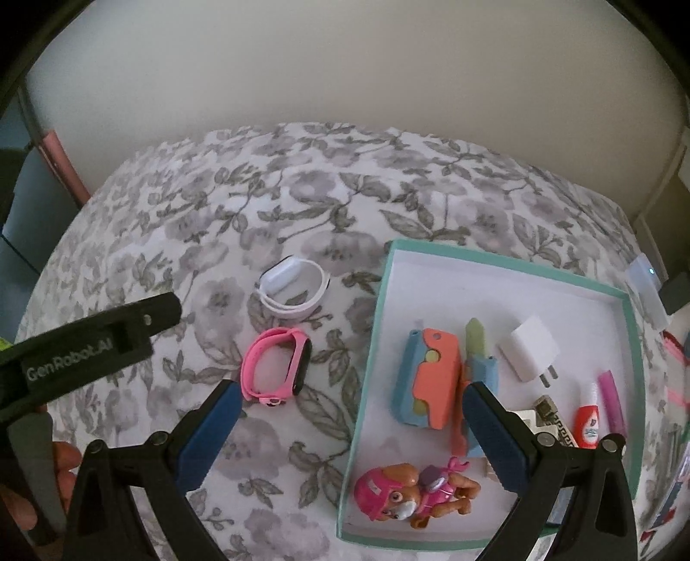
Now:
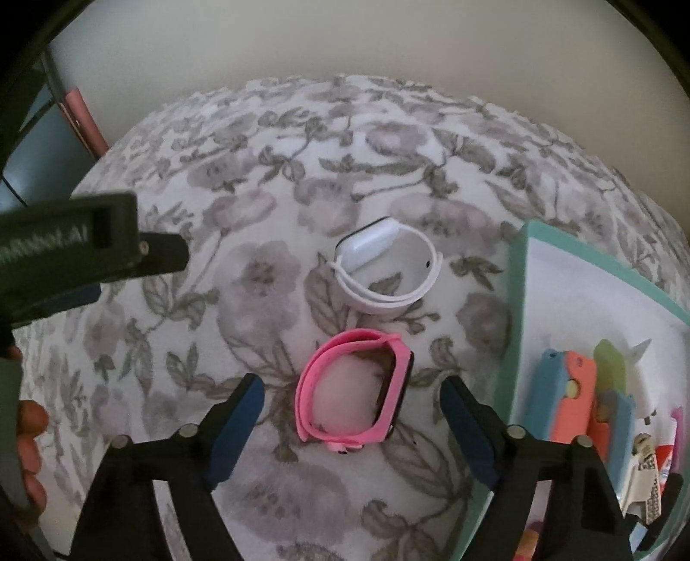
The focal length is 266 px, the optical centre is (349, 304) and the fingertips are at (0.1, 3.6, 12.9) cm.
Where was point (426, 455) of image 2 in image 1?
[326, 408]
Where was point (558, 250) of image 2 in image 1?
[429, 256]
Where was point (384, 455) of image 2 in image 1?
[298, 409]
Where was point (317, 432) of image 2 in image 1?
[255, 394]
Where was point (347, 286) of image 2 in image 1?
[267, 303]
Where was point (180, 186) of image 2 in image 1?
[160, 238]
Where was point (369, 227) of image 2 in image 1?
[278, 264]
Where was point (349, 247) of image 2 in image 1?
[266, 278]
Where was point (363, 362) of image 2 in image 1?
[281, 349]
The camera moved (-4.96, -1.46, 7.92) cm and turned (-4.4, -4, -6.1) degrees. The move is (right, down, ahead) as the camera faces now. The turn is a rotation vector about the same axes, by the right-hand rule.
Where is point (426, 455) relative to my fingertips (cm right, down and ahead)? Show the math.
Same point in image 1: (326, 408)
Lens distortion: too large to triangulate
Estimated depth ≈ 11.4 cm
Right of the camera ≈ 3.8 cm
Down from the camera ≈ 7.6 cm
Offset = (right, down, depth) - fingertips = (3.8, 7.6, 11.4) - (0.1, 3.6, 12.9) = (3.7, 4.0, -1.5) cm
Between the fingers? no
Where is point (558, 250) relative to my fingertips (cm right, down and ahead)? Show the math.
Same point in image 1: (429, 256)
Lens distortion: too large to triangulate
Estimated depth ≈ 13.4 cm
Right of the camera ≈ 13.9 cm
Down from the camera ≈ -3.6 cm
Offset = (right, down, depth) - fingertips = (13.9, -3.6, 13.4) - (0.1, 3.6, 12.9) = (13.8, -7.2, 0.5) cm
Between the fingers? no
